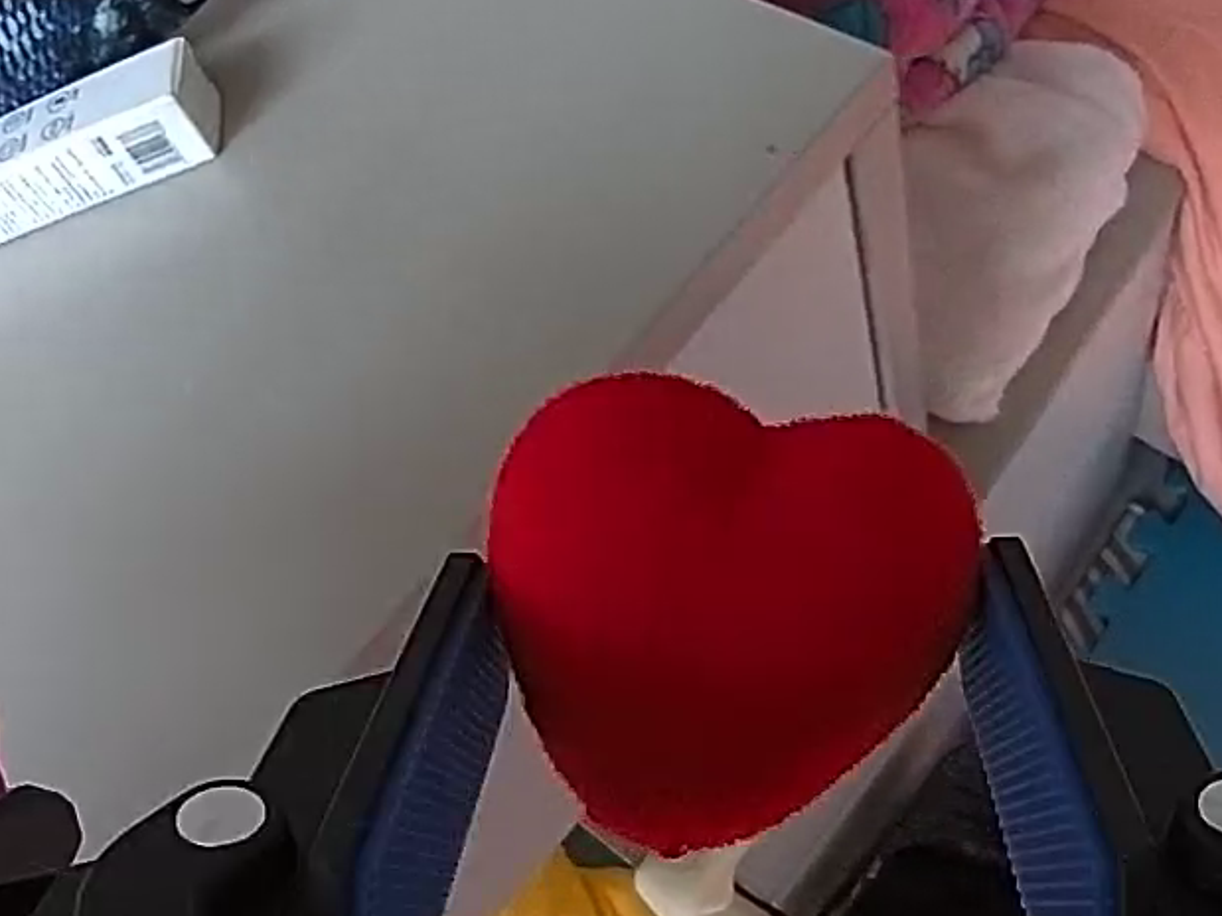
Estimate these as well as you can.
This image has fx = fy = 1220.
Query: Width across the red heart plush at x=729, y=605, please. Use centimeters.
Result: 4.3
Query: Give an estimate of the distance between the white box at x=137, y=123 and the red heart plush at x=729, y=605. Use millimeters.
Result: 263
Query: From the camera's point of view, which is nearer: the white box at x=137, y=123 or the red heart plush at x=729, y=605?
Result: red heart plush
